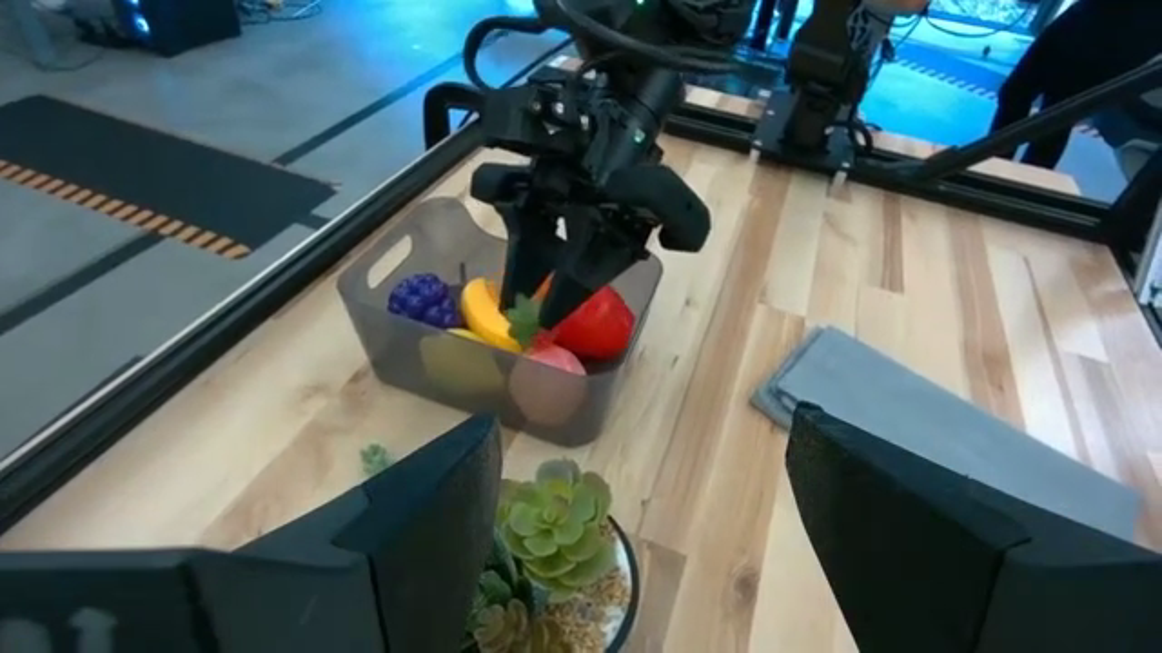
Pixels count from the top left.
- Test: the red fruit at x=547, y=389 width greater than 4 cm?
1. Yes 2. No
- 1
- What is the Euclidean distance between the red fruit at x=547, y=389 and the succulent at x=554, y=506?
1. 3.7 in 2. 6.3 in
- 1
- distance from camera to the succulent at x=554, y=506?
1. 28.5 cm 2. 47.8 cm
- 1
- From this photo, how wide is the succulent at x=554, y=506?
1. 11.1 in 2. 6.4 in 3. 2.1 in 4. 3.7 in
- 3
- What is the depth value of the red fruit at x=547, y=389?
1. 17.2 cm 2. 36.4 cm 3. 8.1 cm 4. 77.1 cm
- 2
